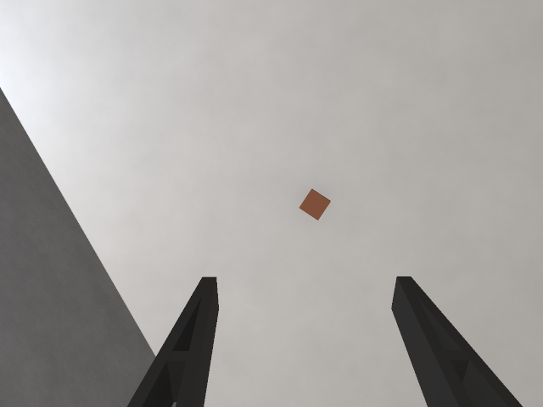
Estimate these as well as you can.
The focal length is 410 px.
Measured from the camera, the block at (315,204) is 41.0 cm away.
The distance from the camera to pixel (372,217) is 42.7 cm.
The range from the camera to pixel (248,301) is 44.7 cm.
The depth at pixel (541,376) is 41.8 cm.
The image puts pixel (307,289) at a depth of 43.9 cm.
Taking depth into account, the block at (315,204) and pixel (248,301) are 13.2 cm apart.
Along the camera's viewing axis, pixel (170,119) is 44.4 cm out.
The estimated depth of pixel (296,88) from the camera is 42.8 cm.
